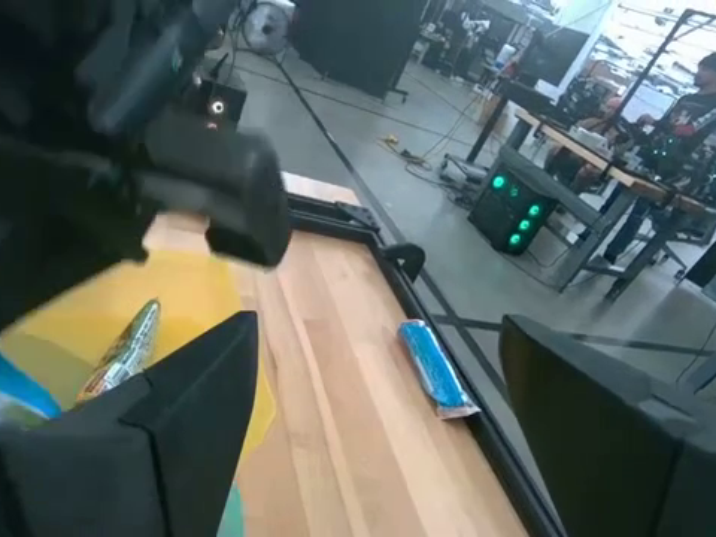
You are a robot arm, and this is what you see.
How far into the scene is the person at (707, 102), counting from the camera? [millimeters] 3386
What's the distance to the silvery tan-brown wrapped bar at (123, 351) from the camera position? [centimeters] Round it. 34
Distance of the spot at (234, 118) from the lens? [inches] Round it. 96
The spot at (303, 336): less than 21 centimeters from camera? no
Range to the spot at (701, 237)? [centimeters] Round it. 433
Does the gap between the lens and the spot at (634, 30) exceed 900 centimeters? no
